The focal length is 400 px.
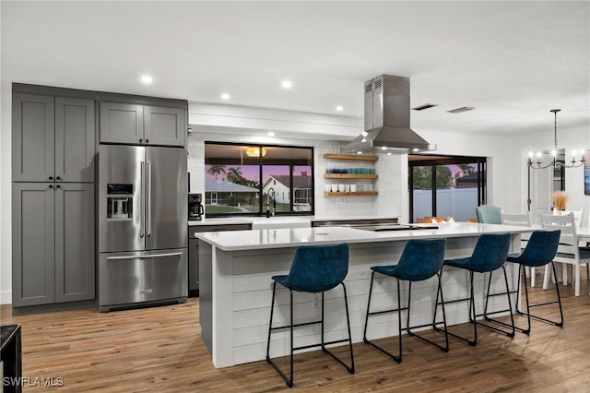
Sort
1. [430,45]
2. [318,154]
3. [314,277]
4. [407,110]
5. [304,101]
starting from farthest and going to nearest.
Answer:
[318,154] > [304,101] > [407,110] > [430,45] > [314,277]

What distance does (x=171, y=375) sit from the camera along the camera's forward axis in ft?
9.20

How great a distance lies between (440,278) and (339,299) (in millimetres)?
899

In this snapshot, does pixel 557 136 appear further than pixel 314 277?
Yes

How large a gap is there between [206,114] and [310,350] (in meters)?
3.32

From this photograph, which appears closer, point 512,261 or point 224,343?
point 224,343

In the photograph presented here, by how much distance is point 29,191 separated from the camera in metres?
4.33

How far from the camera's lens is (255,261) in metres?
3.06

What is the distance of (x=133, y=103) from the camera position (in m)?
4.76

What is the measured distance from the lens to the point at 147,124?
15.8 ft

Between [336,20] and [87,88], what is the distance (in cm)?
306

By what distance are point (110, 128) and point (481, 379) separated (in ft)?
14.4

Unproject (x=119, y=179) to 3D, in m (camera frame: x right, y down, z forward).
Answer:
(-1.96, -0.19, 4.50)

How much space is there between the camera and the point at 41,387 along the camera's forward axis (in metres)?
2.64

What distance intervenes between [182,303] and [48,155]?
2217 mm

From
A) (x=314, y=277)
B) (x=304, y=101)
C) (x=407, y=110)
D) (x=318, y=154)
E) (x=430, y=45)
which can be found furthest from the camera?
(x=318, y=154)

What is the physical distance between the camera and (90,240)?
4.55 m

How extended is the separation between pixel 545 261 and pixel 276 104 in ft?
11.5

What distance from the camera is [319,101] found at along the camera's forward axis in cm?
514

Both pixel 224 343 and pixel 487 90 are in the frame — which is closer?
pixel 224 343

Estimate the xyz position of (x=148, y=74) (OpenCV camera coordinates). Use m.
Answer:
(-1.45, -1.21, 4.01)

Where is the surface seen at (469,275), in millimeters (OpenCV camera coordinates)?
(1719, 776, 3973)

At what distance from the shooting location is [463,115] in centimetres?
604
